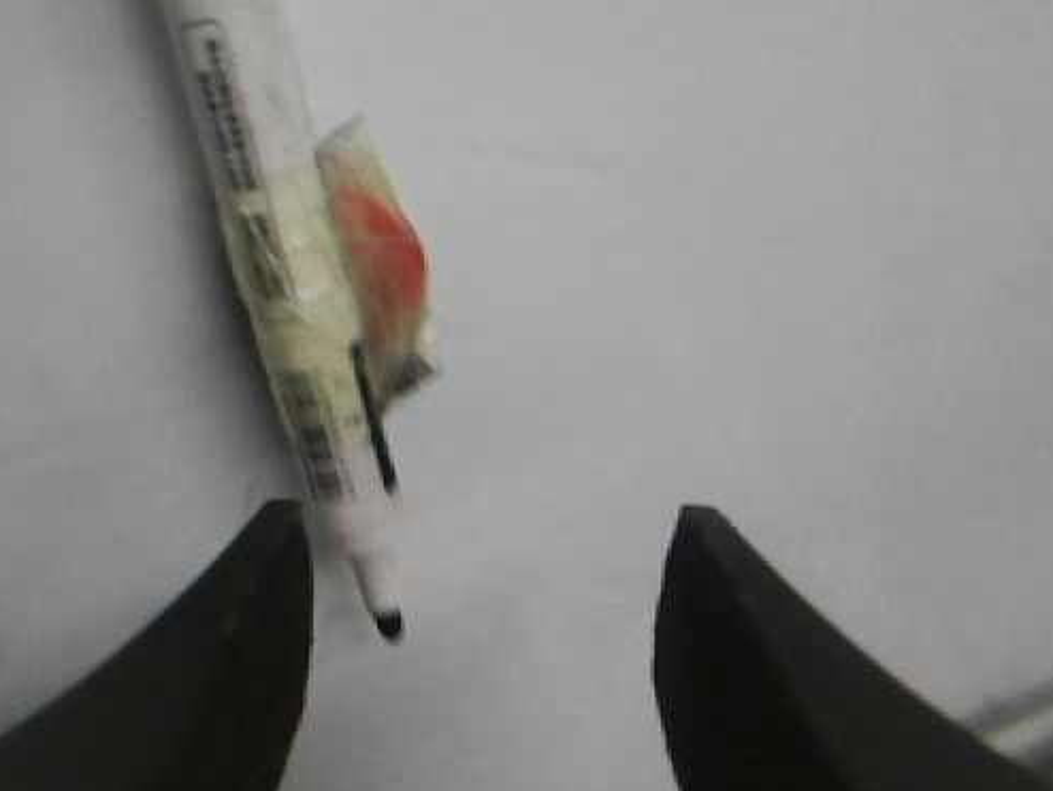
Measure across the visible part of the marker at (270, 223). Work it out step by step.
Actual size ≈ 1.5 cm
Edge pixels: (223, 235), (328, 209)
Apparent size = sqrt((328 - 223)^2 + (235 - 209)^2) = 108 px
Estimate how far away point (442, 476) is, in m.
0.19
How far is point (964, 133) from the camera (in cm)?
20.2
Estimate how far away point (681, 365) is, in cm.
20.1
